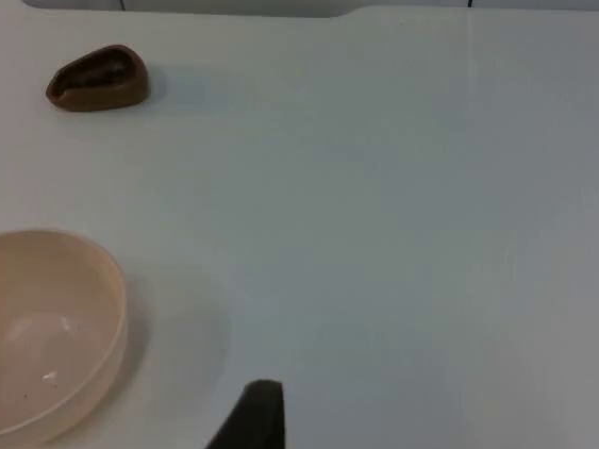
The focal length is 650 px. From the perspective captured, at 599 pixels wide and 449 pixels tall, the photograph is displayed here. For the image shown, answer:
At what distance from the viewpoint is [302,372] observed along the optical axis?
431 mm

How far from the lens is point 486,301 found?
461 mm

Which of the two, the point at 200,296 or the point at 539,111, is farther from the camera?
the point at 539,111

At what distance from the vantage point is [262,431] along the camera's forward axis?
9.5 cm

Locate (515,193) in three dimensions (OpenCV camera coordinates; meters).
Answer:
(0.177, -0.026, 0.533)

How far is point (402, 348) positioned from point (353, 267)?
7.8cm

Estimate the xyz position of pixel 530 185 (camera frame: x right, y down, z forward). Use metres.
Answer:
(0.191, -0.032, 0.537)

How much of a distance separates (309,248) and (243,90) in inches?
8.52

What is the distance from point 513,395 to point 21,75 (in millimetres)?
563

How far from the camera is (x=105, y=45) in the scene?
71.0 cm

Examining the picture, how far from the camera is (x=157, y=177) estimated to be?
56.8 cm

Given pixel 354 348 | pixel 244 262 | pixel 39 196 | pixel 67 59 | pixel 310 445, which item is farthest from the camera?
pixel 67 59

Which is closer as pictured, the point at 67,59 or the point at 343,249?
the point at 343,249

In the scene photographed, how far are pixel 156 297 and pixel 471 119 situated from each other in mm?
326

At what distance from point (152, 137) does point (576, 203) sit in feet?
1.22

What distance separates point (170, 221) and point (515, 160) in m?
0.30

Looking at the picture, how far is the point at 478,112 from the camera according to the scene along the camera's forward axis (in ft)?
1.99

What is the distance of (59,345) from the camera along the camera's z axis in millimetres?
456

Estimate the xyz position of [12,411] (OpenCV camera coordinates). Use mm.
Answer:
(-186, 121, 423)

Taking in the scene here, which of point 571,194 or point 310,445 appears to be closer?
point 310,445

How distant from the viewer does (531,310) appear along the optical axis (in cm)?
45.4

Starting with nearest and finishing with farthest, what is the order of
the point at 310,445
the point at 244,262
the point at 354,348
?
the point at 310,445, the point at 354,348, the point at 244,262

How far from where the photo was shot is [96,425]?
414 mm
